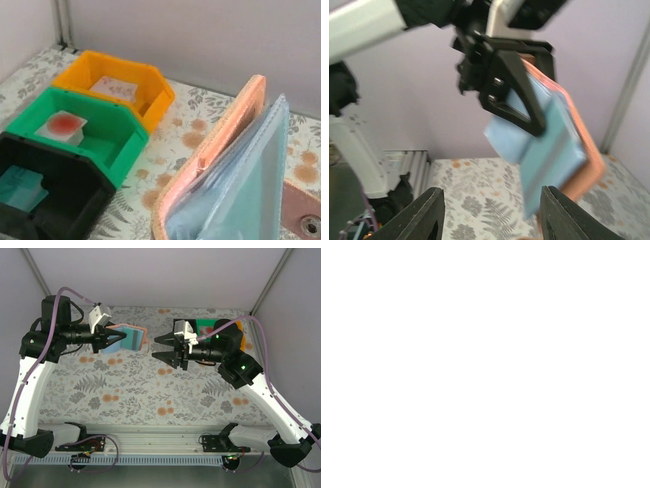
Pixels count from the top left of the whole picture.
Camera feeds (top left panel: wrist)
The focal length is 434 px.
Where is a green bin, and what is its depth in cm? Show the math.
Location: (127, 155)
Edge pixels: (32, 102), (137, 156)
Size in the image = √((137 − 32)² + (156 − 102)²) = 118 px
Actual size ≈ 18.6 cm
Depth = focal length × actual size / size in the image = 434 × 18.6 / 118 = 68.4 cm
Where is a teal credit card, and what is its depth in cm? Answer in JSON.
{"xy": [15, 186], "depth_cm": 62.8}
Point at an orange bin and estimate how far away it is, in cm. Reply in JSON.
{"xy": [155, 106], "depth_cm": 74.5}
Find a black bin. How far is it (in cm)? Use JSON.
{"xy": [90, 221], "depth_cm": 58.0}
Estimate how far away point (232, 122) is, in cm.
11.6
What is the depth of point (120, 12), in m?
0.903
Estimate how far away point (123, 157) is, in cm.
65.7
